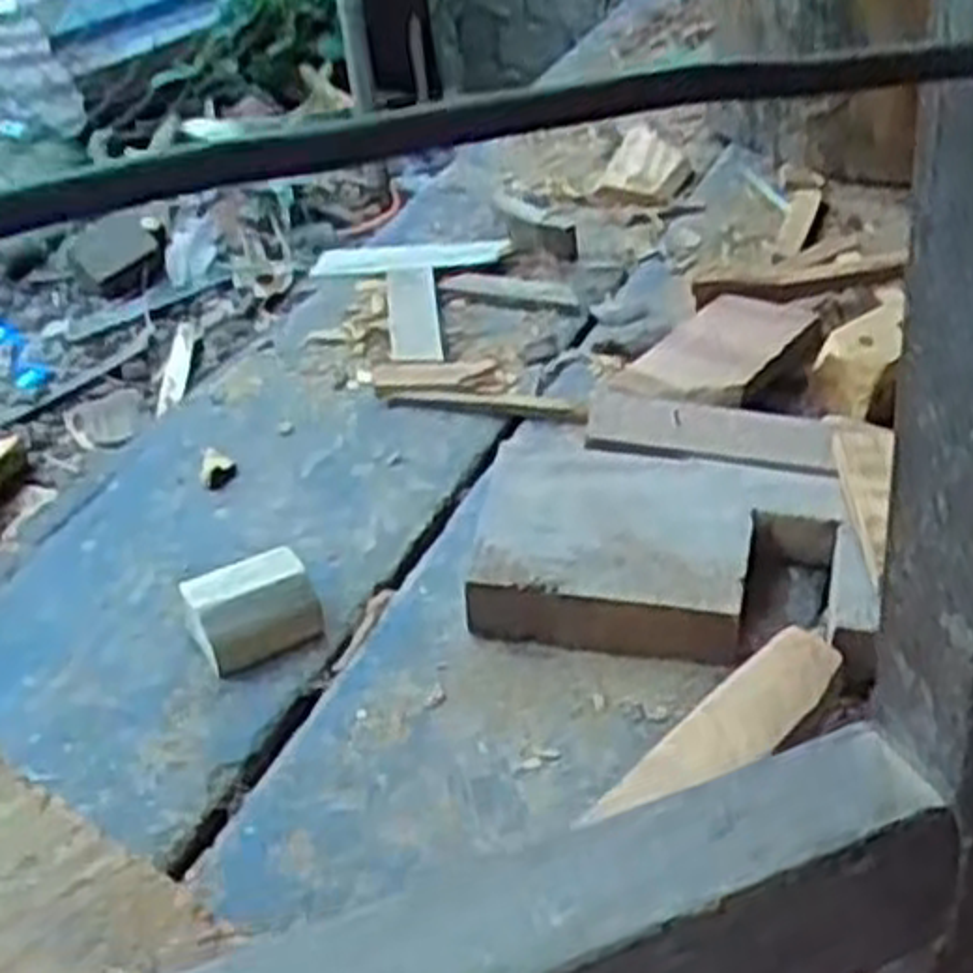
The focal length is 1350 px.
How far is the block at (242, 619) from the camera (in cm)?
68.1
